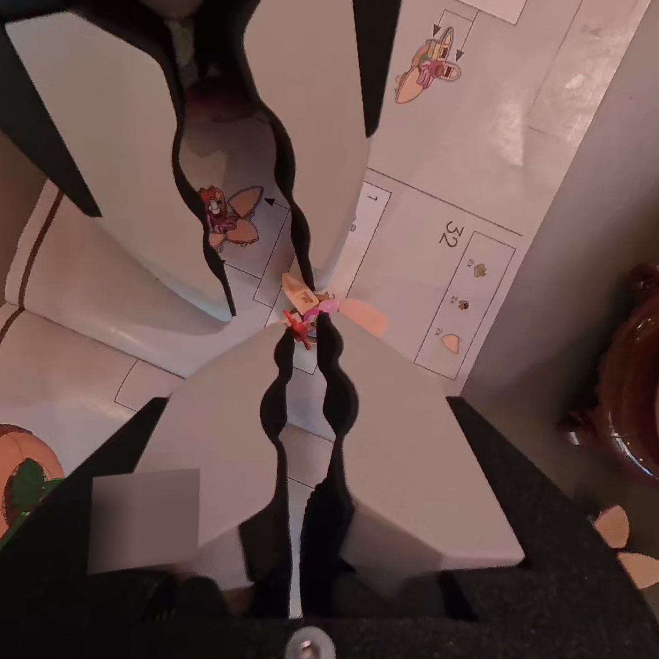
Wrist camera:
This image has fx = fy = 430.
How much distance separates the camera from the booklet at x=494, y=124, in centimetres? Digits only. 16.6
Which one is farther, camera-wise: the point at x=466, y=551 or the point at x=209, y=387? point at x=209, y=387
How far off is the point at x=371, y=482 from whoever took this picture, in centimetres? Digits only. 7.3
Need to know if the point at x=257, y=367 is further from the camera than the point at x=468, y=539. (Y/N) Y
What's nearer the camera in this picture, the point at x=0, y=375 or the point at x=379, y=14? point at x=379, y=14
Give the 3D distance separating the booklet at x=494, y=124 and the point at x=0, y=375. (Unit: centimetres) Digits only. 21.2
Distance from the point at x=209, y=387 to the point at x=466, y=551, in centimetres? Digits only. 6.1
